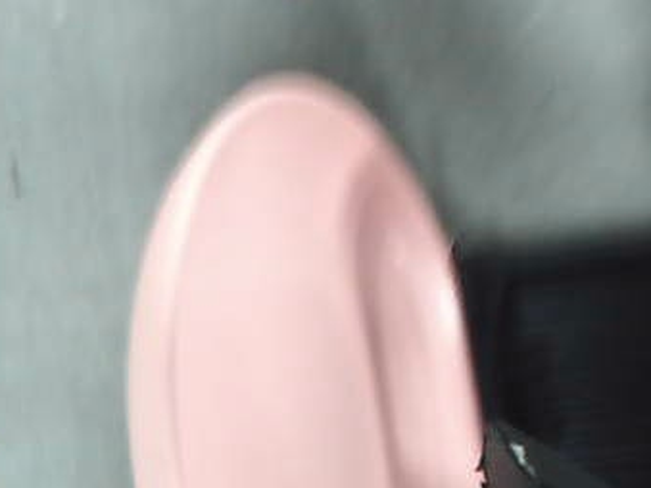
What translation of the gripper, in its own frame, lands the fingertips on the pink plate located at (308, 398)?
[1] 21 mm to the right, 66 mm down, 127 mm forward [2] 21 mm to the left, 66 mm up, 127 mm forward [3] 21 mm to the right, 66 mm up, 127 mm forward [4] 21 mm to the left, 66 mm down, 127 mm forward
1
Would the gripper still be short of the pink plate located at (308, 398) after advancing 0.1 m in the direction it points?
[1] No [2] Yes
2
